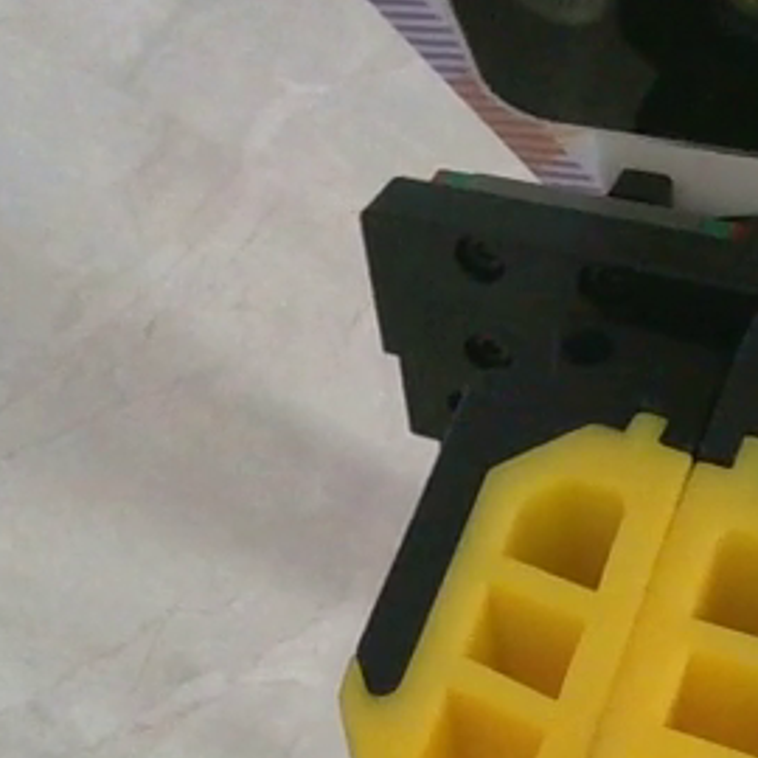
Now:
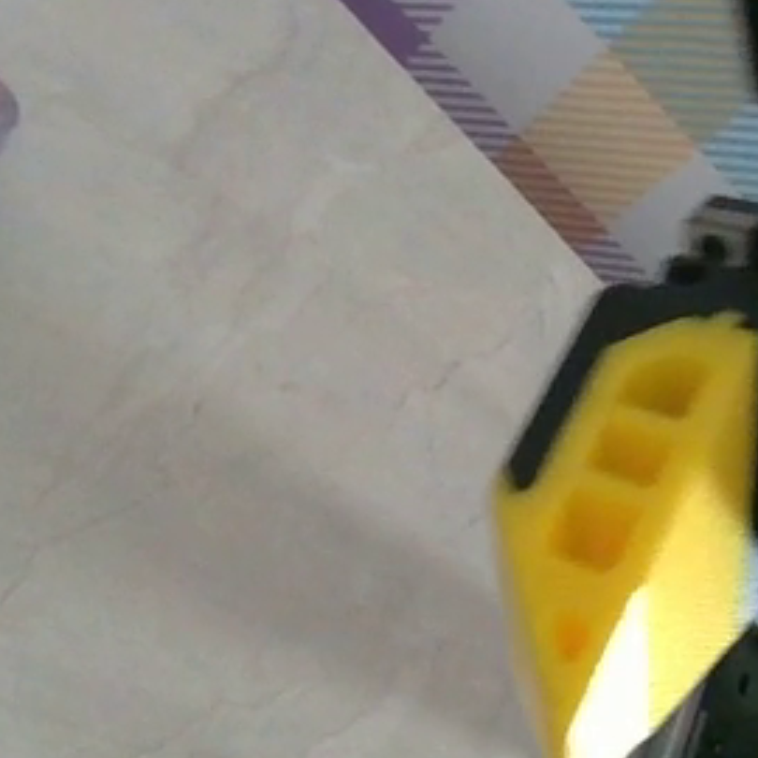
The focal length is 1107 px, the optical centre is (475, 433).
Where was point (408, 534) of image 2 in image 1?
[362, 448]
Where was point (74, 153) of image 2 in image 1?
[20, 76]
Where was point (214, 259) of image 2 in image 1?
[165, 181]
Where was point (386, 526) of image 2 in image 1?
[339, 440]
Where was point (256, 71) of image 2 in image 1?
out of view
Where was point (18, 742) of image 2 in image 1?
out of view
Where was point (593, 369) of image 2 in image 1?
moved
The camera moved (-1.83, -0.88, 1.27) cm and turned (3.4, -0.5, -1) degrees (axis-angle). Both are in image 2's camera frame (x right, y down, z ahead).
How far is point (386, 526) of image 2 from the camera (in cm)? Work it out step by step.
Match in image 1: (339, 440)
Lens distortion: small
Without the rotation = (339, 440) rotated by (-3.4, 0.5, 1) degrees = (348, 503)
Disparity in x = 348 − 386 = -38 px
Pixels from centre = 348 − 475 = -127 px
Depth = (focal length × move right − pixels from centre × move ahead) / disparity = (1107 × (-1.83) − (-127) × 1.27) / (-38) = (-2025.81 − (-161.29)) / (-38) = -1864.52 / (-38) = 49.1 cm
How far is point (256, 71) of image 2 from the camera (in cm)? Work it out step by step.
Match in image 1: out of view, so can't triangulate
Depth by eye ≈ 58.8 cm
